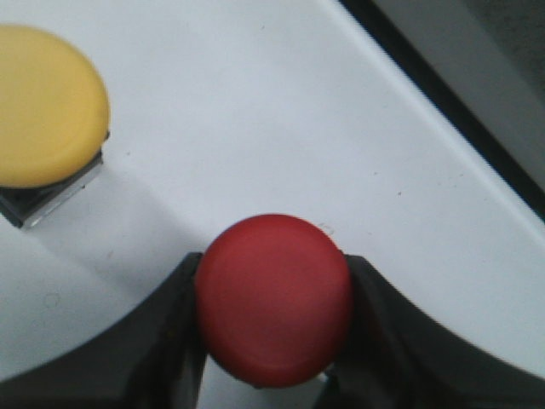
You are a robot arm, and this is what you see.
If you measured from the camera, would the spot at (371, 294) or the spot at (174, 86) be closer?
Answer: the spot at (371, 294)
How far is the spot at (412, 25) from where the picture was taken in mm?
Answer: 247 millimetres
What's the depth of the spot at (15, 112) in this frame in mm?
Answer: 97 millimetres
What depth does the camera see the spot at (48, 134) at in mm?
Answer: 100 millimetres
